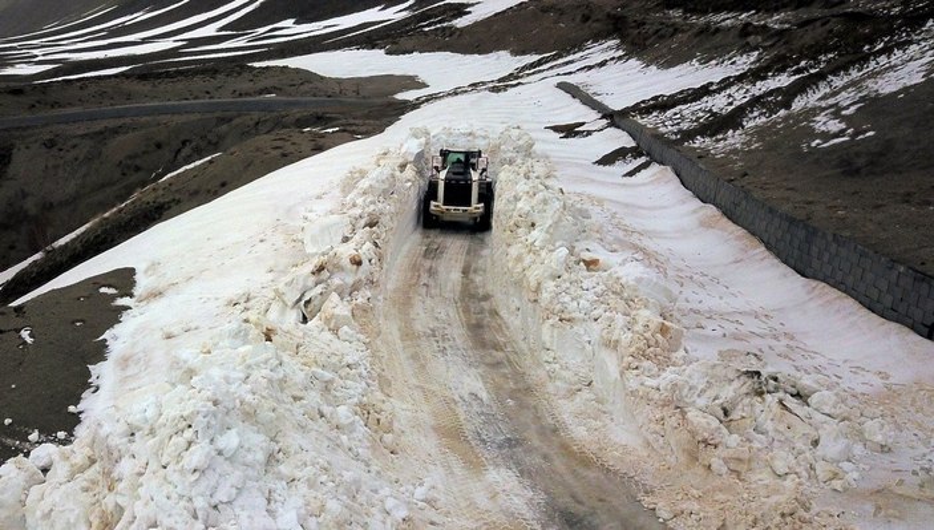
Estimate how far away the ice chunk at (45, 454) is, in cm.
776.0
